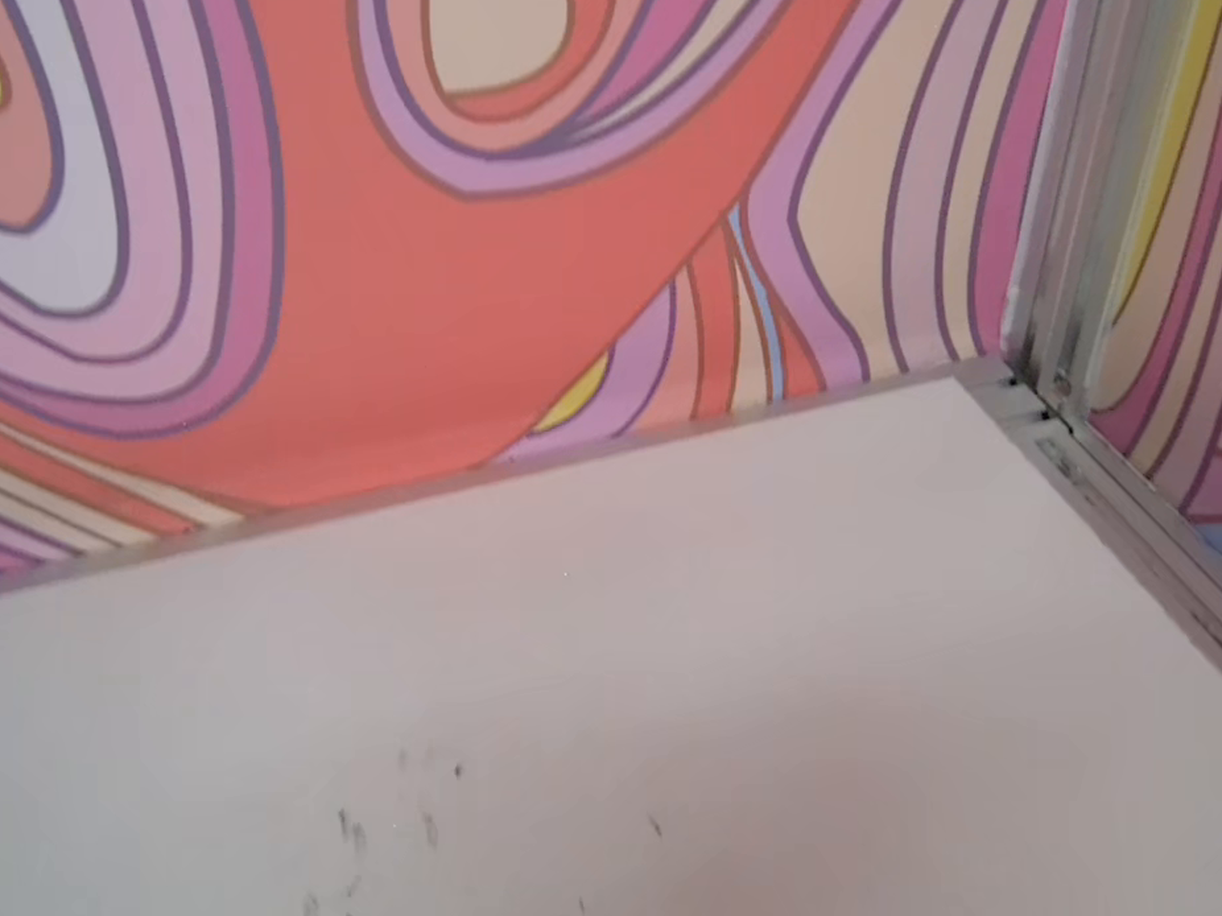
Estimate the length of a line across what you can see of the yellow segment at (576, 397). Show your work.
Physical size ≈ 4.8 cm
Edges: (544, 432), (609, 363)
Size in the image = √((609 - 544)² + (432 - 363)²) = 95 px
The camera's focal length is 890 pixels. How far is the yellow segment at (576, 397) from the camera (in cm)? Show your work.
Depth = focal length × physical size / size in the image = 890 × 4.8 / 95 = 45.0 cm
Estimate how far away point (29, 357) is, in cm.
38.2
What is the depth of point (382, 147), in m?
0.366
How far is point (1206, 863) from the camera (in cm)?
26.1
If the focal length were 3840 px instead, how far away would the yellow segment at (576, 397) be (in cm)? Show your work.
Depth = focal length × physical size / size in the image = 3840 × 4.8 / 95 = 194.0 cm
